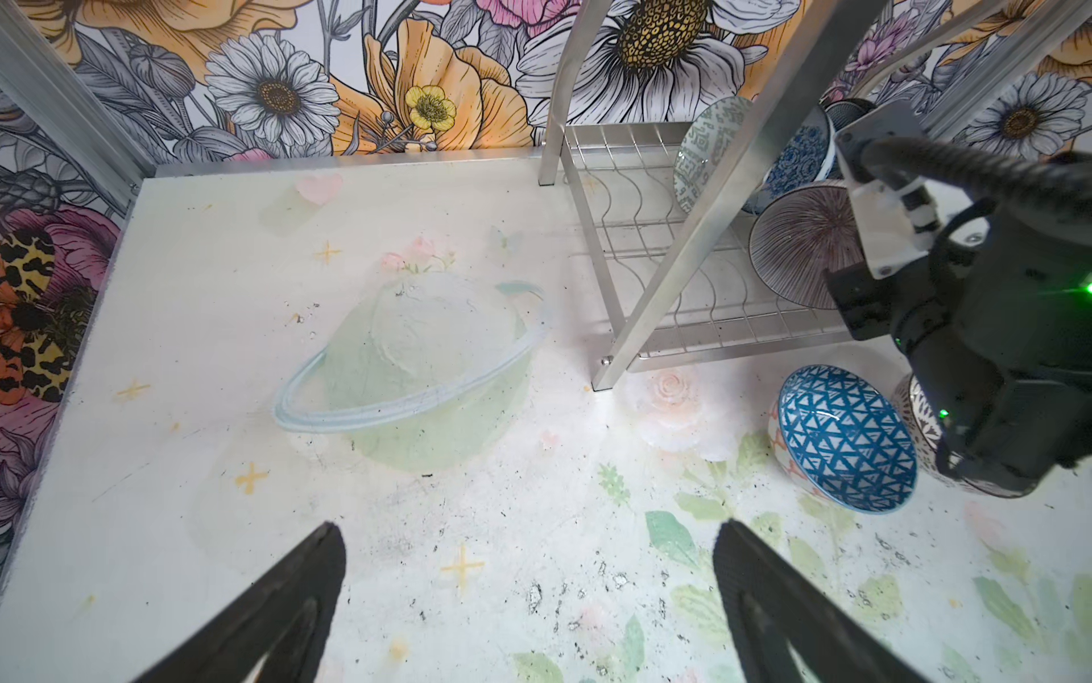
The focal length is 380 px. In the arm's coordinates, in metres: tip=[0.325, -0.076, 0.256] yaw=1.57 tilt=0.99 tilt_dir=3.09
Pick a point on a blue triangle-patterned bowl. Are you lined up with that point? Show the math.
Blue triangle-patterned bowl: at (847, 437)
Where the gripper would land if lowered straight down: (502, 562)
Gap right in the picture ~ 0.323 m
Gap up in the picture ~ 0.094 m
Picture right, in the arm's axes = (cos(yaw), sin(yaw)) = (cos(1.57), sin(1.57)) = (0.001, 1.000)
Picture up, in the arm's axes = (-sin(yaw), cos(yaw)) = (-1.000, 0.001)
Move = gap right * picture right + gap up * picture up = 0.323 * (0.001, 1.000) + 0.094 * (-1.000, 0.001) = (-0.094, 0.323) m
New position = tip + move = (0.325, -0.076) + (-0.094, 0.323) = (0.231, 0.247) m
Distance to move = sqrt((-0.094)**2 + 0.323**2) = 0.336 m
Lined up (within 0.02 m)? 0.336 >= 0.02, so no
